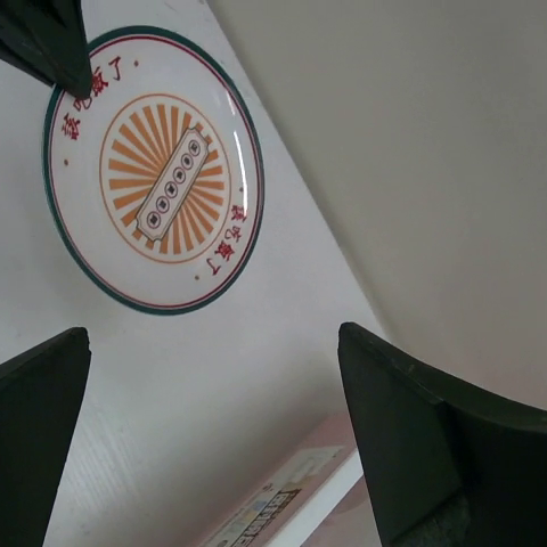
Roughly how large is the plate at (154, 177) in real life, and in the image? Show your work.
Actual size: about 16.8 cm
Edge pixels: (153, 27), (153, 312)
Apparent size = 312 - 27 = 285 px
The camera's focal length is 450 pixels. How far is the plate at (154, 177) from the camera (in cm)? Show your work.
Distance from the camera = focal length * actual size / apparent size = 450 * 16.8 / 285 = 26.5 cm
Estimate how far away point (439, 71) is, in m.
0.461
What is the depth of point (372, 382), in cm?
11.3
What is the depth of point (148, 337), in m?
0.438
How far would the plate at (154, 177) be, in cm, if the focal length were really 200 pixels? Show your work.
Distance from the camera = focal length * actual size / apparent size = 200 * 16.8 / 285 = 11.8 cm
